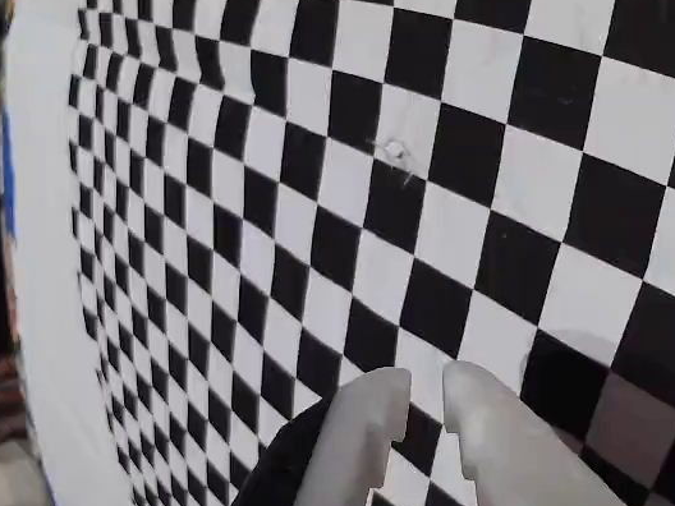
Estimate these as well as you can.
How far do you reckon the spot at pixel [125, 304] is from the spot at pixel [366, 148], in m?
Around 0.215 m.

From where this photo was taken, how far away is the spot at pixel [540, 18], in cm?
Estimated at 13.6 cm.

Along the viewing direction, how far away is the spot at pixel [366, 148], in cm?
18.5 cm or so.

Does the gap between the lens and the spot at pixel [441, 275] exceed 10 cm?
Yes.

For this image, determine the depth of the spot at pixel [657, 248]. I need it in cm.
I'd say 12.3 cm.

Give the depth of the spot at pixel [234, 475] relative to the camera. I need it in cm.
Estimated at 28.6 cm.

